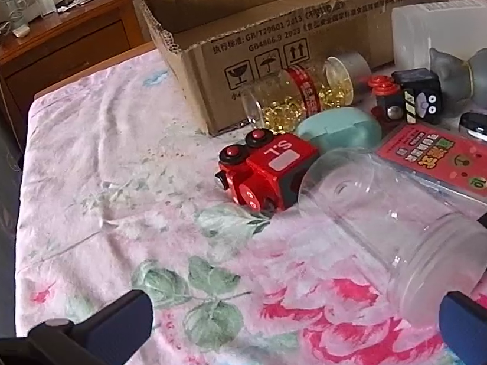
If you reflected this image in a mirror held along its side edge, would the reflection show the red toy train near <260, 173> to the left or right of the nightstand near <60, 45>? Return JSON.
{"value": "left"}
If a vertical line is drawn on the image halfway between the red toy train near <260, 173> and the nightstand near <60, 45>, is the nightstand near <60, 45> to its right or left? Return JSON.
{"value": "left"}
